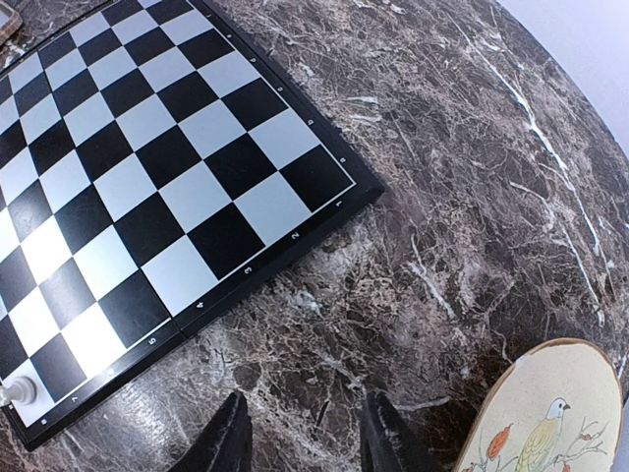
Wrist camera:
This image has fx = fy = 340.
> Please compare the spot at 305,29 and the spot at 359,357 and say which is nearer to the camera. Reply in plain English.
That would be the spot at 359,357.
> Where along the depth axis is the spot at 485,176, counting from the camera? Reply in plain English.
Approximately 23.1 centimetres.
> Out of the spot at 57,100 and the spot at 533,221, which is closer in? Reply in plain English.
Closer: the spot at 57,100
